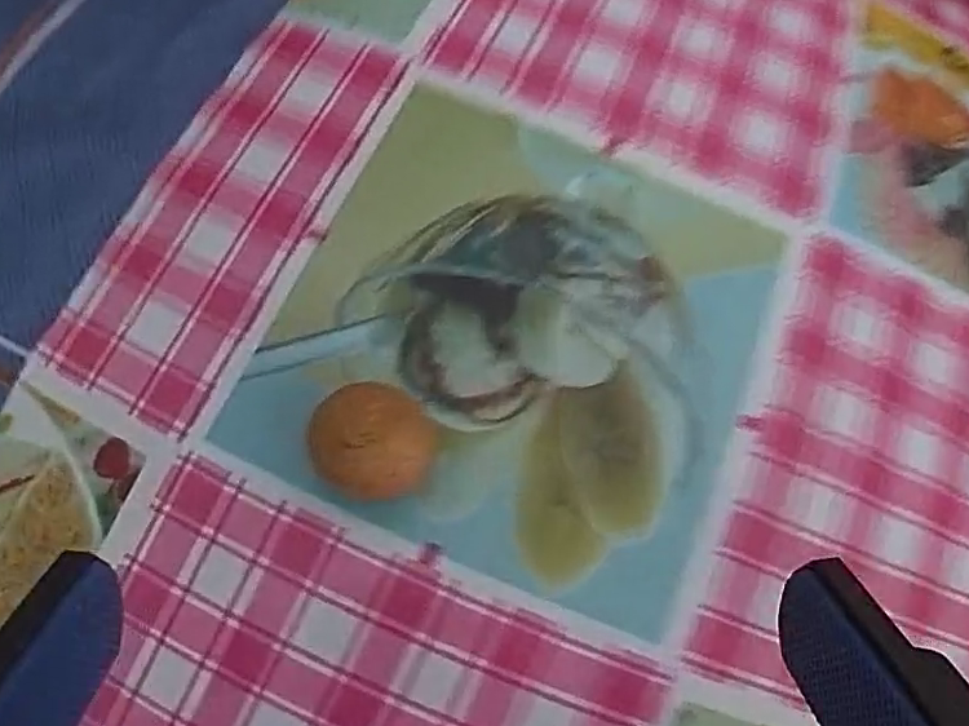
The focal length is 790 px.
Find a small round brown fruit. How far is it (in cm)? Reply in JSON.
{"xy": [368, 433], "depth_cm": 15.6}
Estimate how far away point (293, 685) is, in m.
0.155
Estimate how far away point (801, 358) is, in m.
0.191
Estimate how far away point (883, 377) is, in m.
0.189
